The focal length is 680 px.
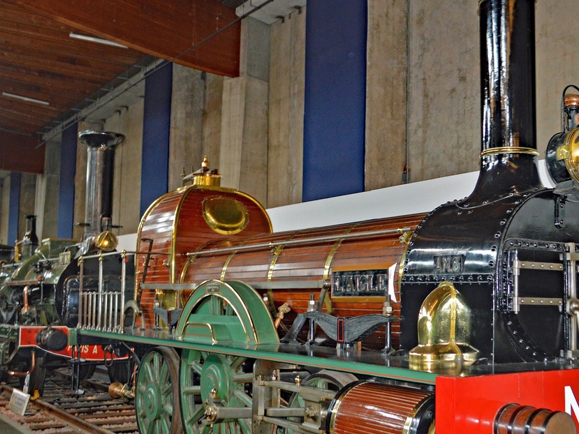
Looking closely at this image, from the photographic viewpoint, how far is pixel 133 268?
671cm

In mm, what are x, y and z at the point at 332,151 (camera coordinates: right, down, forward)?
(532, -795, 8316)

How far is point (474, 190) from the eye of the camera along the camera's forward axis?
3389 mm

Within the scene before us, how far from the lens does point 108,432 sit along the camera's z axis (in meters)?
6.02

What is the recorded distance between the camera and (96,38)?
11.6m

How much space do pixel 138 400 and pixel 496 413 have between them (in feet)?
12.6

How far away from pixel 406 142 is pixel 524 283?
5.29 metres

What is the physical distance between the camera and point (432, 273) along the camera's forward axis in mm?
3189

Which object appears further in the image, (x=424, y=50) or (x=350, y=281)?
(x=424, y=50)

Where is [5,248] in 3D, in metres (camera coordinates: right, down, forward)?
(-5.45, 0.61, 13.41)

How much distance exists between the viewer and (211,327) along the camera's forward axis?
431 cm

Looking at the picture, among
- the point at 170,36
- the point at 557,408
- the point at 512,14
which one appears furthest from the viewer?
the point at 170,36

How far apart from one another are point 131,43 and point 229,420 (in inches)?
259

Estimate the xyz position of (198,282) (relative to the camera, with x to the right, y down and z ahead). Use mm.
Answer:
(-721, 528, 5455)

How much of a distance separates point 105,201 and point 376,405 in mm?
7410

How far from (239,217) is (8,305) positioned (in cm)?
542

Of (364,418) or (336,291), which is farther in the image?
(336,291)

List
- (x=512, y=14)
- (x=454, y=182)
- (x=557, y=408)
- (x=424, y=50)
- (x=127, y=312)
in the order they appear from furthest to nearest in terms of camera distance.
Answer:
(x=424, y=50), (x=127, y=312), (x=454, y=182), (x=512, y=14), (x=557, y=408)

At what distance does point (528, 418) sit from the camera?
2.35 m

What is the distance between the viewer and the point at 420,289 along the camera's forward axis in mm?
3261

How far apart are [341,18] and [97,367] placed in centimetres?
625

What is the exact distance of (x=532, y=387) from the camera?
99.6 inches
